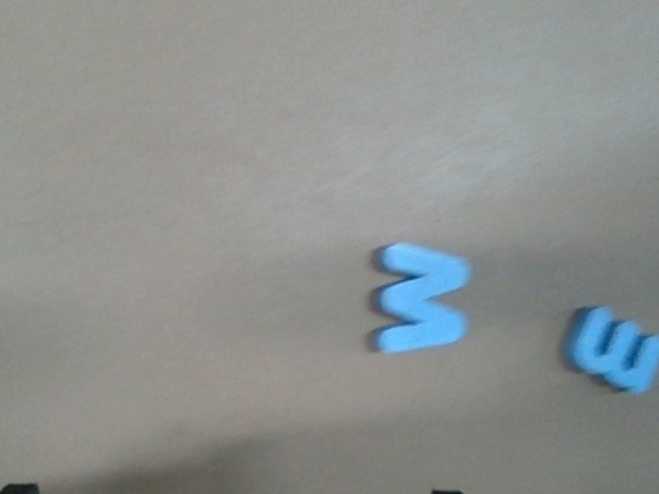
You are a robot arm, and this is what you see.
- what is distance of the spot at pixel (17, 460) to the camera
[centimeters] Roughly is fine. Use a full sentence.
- The spot at pixel (17, 460) appears at a camera distance of 20 centimeters.
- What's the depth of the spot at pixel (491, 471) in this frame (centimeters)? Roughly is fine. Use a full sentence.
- The spot at pixel (491, 471) has a depth from the camera of 25 centimeters.
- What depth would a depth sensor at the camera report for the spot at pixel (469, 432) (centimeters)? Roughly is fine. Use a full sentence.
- The camera is separated from the spot at pixel (469, 432) by 25 centimeters.
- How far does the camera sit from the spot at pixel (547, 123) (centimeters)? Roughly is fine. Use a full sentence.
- The range from the camera to the spot at pixel (547, 123) is 26 centimeters.
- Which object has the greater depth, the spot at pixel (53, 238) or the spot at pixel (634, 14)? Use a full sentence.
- Between the spot at pixel (53, 238) and the spot at pixel (634, 14), the one lying at greater depth is the spot at pixel (634, 14).
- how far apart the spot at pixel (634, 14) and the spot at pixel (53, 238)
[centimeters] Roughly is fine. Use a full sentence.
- The spot at pixel (53, 238) lies at a distance from the spot at pixel (634, 14) of about 23 centimeters.
